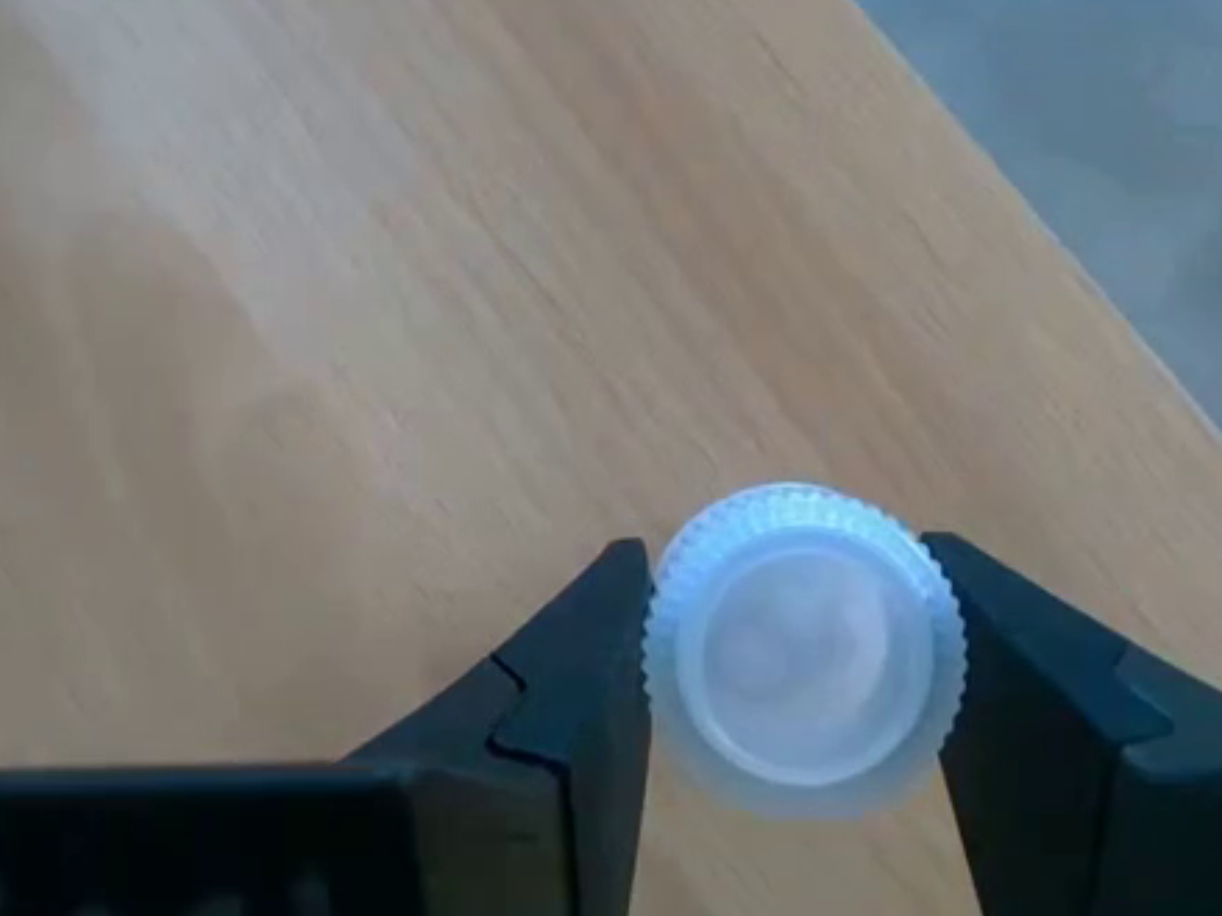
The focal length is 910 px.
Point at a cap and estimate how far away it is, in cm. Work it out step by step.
Position in the image: (805, 625)
Endpoints: (804, 485), (804, 817)
Span in the image = 817 - 485 = 332 px
True span ≈ 3.2 cm
Depth = focal length * true span / span in the image = 910 * 3.2 / 332 = 8.8 cm
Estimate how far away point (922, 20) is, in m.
1.205
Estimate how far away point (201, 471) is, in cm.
14.5
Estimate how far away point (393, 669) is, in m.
0.143
